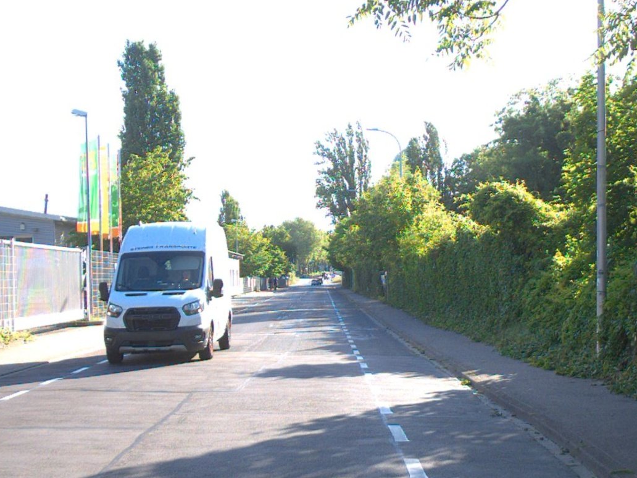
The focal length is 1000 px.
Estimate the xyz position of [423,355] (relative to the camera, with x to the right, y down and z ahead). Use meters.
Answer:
(2.31, 2.45, 21.87)

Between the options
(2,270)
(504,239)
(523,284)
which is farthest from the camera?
(2,270)

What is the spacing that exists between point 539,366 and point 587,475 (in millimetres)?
8444

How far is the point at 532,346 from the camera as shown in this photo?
1851 cm

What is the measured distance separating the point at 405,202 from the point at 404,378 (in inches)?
1319

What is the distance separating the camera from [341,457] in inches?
349

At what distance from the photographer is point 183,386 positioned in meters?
15.1

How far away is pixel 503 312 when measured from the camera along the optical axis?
2304cm

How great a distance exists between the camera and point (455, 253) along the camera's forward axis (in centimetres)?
3119

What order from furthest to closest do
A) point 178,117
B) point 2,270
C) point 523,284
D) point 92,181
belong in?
point 178,117 > point 92,181 > point 2,270 > point 523,284

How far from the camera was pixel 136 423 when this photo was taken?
36.9ft

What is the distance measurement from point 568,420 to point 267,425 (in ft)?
10.6

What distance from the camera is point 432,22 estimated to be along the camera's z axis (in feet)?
31.9

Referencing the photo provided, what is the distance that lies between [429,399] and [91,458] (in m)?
5.43

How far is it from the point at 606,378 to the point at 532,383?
1.06 meters

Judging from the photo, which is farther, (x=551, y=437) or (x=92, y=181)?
(x=92, y=181)

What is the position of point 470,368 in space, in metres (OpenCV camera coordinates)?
(2.64, 2.16, 17.22)

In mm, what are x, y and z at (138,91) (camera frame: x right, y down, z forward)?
(-10150, -7917, 56964)

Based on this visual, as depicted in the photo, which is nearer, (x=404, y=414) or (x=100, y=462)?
(x=100, y=462)

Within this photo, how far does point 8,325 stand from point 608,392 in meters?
19.3

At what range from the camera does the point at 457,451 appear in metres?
9.10

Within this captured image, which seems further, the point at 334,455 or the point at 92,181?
the point at 92,181

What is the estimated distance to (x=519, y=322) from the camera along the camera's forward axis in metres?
21.6
